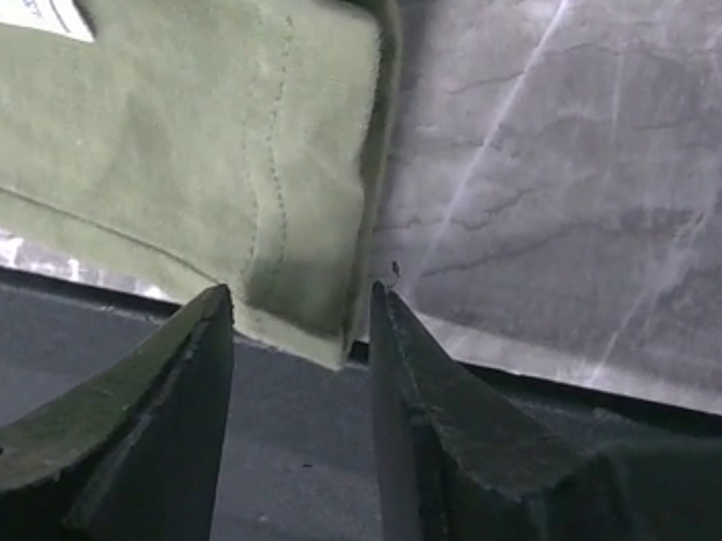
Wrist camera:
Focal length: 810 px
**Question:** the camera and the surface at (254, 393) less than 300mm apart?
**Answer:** yes

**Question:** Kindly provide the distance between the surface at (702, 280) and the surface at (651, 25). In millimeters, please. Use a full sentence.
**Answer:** Taking depth into account, the surface at (702, 280) and the surface at (651, 25) are 44mm apart.

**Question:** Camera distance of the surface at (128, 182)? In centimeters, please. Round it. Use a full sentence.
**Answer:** In camera coordinates, the surface at (128, 182) has a depth of 16cm.

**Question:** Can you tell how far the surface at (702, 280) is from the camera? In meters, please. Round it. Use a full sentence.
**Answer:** From the lens, the surface at (702, 280) is about 0.13m away.

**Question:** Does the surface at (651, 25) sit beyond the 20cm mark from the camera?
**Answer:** no

